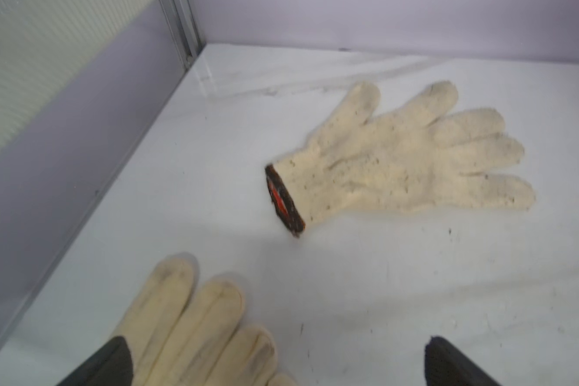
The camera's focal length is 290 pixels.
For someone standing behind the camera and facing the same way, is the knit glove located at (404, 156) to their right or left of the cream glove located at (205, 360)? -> Right
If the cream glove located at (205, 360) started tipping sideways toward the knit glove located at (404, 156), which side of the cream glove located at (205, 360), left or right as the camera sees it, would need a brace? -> Right
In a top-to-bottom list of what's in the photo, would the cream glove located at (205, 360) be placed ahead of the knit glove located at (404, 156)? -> No
